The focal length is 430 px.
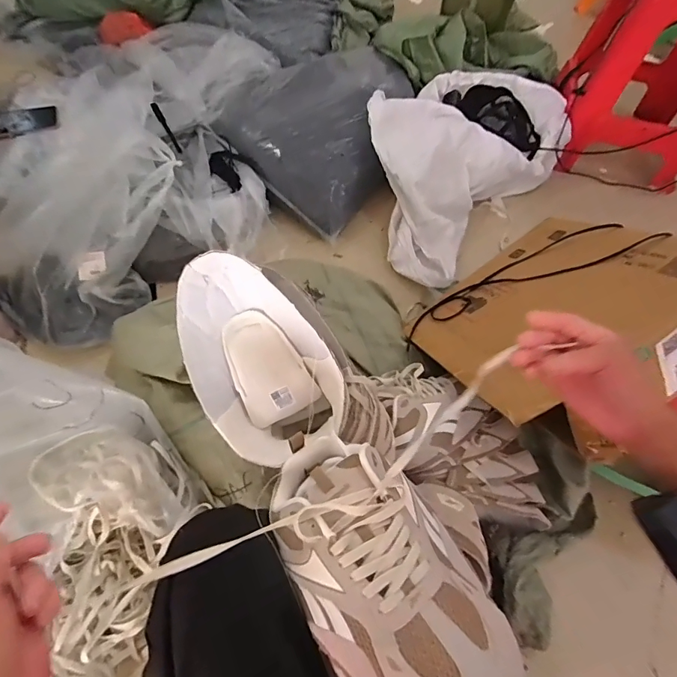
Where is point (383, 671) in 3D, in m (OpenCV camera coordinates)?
(0.033, 0.241, 0.309)

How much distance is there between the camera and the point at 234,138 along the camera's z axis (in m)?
1.077

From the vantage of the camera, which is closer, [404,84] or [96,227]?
[96,227]

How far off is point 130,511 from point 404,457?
354mm

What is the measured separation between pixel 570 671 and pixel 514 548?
0.199m

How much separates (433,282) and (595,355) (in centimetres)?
66.2

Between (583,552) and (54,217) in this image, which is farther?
(54,217)

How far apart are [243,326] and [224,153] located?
75.5 centimetres

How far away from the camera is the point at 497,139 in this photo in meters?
1.140

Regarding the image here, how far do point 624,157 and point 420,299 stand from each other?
0.879 metres

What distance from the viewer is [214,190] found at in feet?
3.256

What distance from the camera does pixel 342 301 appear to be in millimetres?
781

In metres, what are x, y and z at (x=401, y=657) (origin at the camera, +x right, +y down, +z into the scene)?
(0.045, 0.230, 0.307)

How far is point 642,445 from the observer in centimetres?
33.5

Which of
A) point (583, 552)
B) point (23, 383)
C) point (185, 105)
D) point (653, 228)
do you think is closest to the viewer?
point (23, 383)

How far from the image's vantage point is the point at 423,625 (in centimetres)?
31.1

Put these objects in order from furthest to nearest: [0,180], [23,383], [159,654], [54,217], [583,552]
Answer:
[0,180], [54,217], [583,552], [23,383], [159,654]

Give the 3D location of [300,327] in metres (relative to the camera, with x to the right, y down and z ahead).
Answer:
(-0.043, -0.012, 0.484)

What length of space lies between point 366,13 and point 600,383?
5.423ft

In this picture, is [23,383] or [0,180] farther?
[0,180]

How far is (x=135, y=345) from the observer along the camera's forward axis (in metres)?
0.688

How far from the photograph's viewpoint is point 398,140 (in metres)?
1.085

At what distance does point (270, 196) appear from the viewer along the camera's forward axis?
1087 mm
